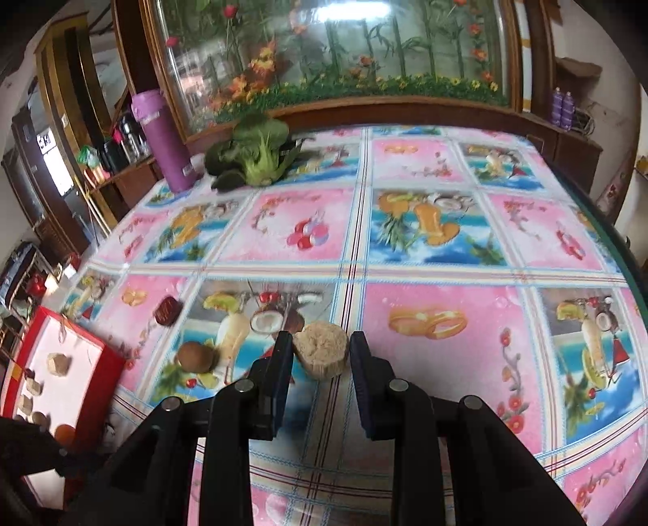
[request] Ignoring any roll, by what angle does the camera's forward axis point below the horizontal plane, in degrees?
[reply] 44
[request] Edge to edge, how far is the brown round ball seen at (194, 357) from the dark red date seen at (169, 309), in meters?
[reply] 0.05
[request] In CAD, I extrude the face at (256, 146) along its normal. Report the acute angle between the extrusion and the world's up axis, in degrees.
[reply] 65
